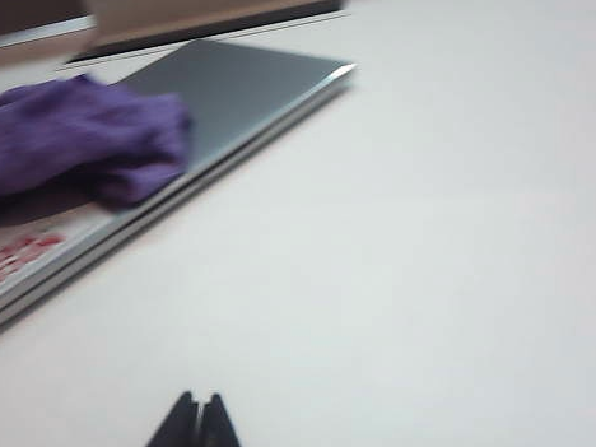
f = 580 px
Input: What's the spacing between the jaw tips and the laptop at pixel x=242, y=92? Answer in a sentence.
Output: It measures 0.409 meters.
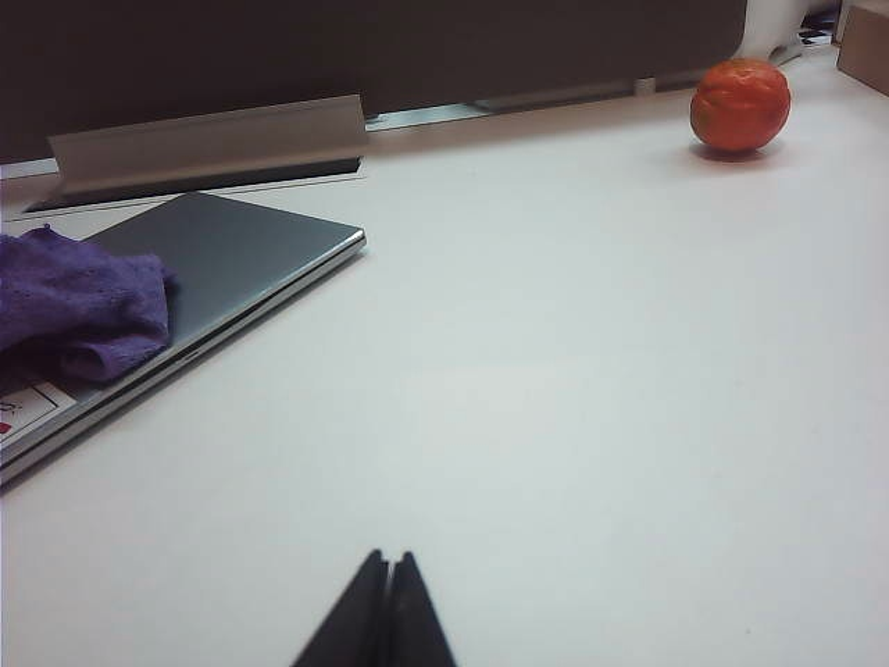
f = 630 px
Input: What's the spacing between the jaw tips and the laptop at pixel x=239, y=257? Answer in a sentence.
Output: It measures 0.416 meters.
